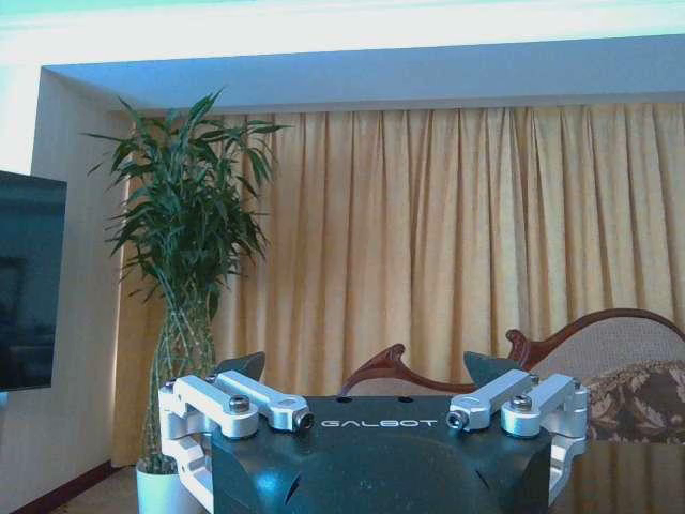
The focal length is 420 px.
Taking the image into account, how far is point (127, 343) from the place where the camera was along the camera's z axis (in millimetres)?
2747

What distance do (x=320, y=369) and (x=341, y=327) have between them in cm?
29.9

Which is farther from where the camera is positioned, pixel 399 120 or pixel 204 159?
pixel 399 120

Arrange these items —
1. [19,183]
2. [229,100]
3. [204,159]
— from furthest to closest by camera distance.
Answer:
[229,100]
[204,159]
[19,183]

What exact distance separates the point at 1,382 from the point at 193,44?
175.6 cm

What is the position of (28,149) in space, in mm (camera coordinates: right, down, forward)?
(-1586, -570, 2098)

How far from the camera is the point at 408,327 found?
256.4 centimetres

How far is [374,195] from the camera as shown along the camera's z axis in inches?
106.99

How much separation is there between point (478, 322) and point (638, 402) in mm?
967

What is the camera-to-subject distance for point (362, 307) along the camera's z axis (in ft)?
8.682

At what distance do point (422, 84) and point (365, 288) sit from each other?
1.233m

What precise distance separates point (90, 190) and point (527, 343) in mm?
2583

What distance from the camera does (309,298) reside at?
8.756 feet

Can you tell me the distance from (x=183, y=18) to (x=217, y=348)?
184.3 centimetres

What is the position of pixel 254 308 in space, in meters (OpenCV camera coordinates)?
(-0.573, 0.294, 2.686)

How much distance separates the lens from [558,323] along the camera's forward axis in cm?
251.1

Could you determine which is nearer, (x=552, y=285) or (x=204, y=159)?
(x=204, y=159)

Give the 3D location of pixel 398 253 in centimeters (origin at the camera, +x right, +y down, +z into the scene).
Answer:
(33.9, -5.9, 263.3)

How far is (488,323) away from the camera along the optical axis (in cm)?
252.5

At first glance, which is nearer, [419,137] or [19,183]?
[19,183]

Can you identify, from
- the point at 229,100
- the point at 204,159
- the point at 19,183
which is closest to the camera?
the point at 19,183

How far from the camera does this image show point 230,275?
2664mm

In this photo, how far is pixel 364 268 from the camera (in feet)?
8.759
